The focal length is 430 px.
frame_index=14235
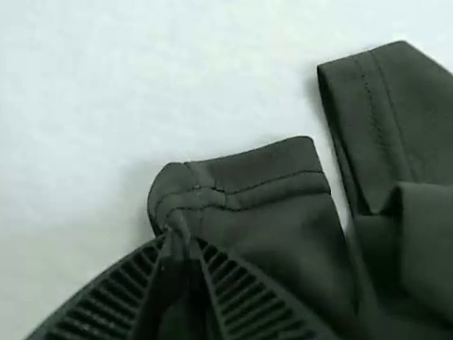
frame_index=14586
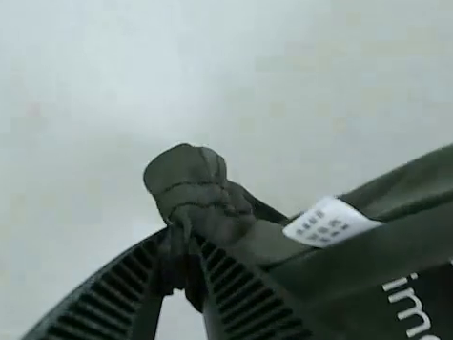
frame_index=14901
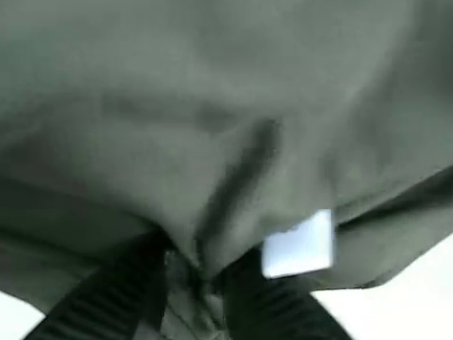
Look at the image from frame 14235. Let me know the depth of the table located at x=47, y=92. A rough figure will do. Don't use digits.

six inches

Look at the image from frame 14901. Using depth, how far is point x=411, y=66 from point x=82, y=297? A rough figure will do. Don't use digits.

four inches

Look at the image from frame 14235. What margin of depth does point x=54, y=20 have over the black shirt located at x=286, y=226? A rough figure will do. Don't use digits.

one inch

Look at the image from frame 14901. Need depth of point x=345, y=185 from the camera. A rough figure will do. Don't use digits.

five inches

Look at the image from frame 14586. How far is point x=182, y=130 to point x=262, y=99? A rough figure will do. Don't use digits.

two inches

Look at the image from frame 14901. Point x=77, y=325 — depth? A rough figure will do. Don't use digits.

three inches

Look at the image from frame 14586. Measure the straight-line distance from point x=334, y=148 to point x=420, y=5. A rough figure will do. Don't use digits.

three inches

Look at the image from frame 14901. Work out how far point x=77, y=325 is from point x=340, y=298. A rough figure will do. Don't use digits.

four inches

